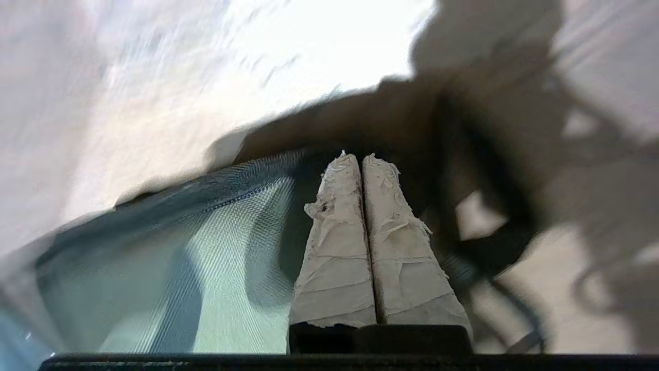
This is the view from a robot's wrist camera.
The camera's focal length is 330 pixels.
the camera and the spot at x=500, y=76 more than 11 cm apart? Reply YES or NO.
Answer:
YES
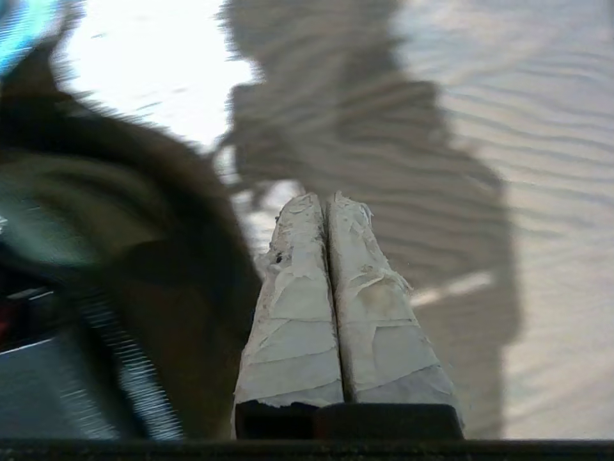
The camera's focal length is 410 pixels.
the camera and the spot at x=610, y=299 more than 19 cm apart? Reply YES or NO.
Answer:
YES
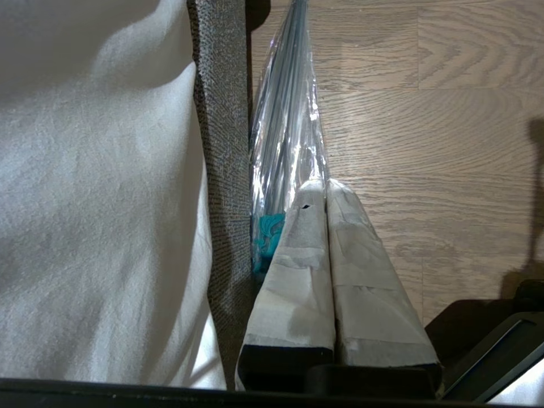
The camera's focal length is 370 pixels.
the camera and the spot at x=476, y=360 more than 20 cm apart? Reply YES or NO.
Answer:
YES
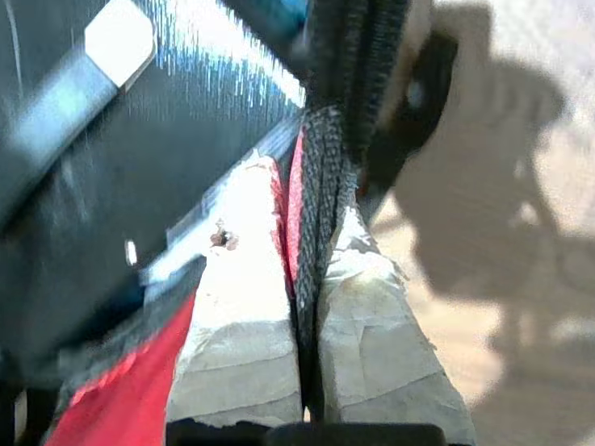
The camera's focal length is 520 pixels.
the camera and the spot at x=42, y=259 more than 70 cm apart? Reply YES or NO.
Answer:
NO
